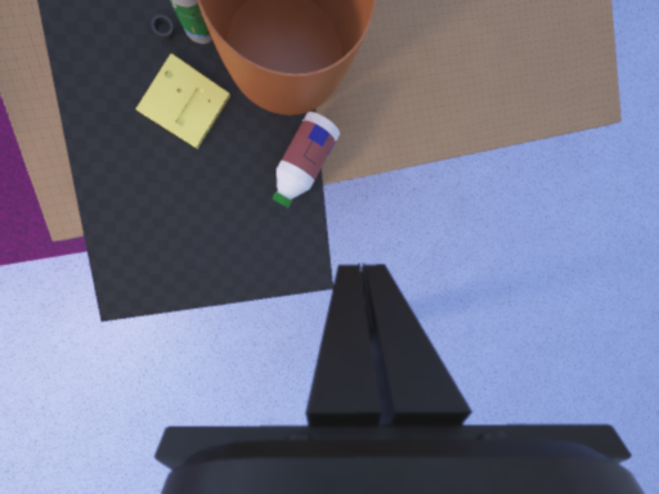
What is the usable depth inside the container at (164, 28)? 0.012 m
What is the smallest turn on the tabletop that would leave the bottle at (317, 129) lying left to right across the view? 61 degrees
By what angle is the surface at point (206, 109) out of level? 1 degree
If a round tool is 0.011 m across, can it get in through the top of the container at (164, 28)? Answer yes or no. yes
